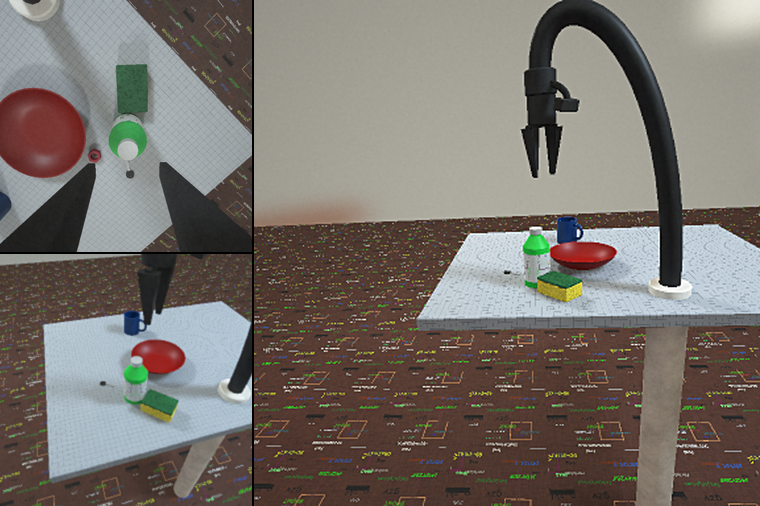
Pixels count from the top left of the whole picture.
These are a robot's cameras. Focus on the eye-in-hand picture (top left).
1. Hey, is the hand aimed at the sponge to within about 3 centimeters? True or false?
false
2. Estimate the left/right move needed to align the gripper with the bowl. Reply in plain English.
19.2 centimeters to the left, more or less.
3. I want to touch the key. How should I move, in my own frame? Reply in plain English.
I'd say 0.5 centimeters to the right, 14.1 centimeters down and 26.2 centimeters forward.
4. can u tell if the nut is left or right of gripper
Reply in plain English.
From what I can see, left.
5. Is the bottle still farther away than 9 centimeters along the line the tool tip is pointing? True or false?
true
